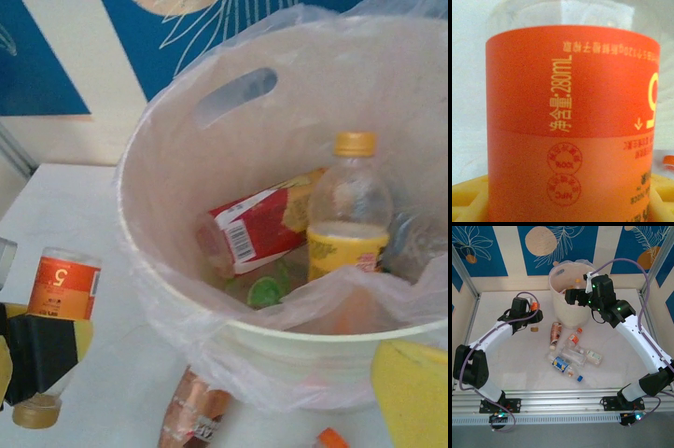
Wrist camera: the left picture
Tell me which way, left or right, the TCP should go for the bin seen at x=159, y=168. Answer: Left
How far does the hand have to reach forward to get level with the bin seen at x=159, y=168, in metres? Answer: 0.223 metres
